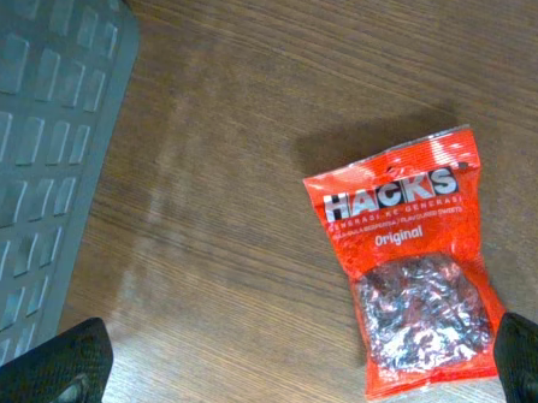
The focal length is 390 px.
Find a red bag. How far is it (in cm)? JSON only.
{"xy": [396, 200], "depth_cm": 25.8}
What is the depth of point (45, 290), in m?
0.275
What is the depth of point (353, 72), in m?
0.283
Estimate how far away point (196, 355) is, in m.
0.309
